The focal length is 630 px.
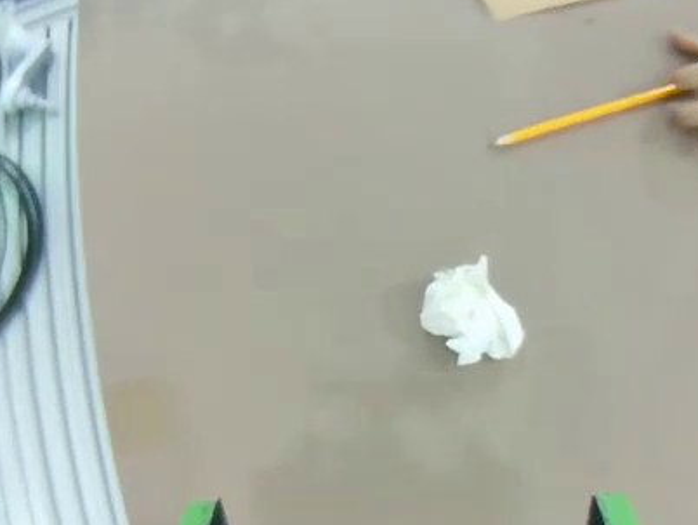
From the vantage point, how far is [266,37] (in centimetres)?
46.1

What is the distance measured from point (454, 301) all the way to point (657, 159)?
202mm

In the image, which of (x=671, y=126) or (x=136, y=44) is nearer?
(x=671, y=126)

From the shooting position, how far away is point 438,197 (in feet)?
1.371

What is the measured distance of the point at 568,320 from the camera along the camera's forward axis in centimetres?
39.0

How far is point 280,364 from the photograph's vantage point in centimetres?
39.0

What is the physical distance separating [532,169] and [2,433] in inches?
20.30

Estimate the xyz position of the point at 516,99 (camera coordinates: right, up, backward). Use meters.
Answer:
(0.119, 0.120, -0.438)

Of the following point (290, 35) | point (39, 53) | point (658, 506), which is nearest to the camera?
point (658, 506)

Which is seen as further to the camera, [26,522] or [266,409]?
[26,522]

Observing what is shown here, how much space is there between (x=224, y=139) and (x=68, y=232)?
9.45 inches

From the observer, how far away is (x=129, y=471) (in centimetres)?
37.4

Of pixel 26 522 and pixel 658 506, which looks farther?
pixel 26 522

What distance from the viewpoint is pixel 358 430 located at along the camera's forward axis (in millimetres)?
376

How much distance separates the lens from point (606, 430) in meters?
0.369

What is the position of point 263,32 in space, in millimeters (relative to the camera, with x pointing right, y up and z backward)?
(-68, 178, -463)

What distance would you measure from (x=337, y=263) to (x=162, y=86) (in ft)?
0.644

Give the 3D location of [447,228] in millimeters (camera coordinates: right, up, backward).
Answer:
(64, 23, -411)

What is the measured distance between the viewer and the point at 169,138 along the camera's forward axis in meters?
0.440

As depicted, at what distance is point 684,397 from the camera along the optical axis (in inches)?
14.64

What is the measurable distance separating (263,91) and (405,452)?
0.886 feet

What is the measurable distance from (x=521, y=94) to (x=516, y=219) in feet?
0.328

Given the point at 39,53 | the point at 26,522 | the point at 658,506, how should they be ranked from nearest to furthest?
the point at 658,506
the point at 26,522
the point at 39,53
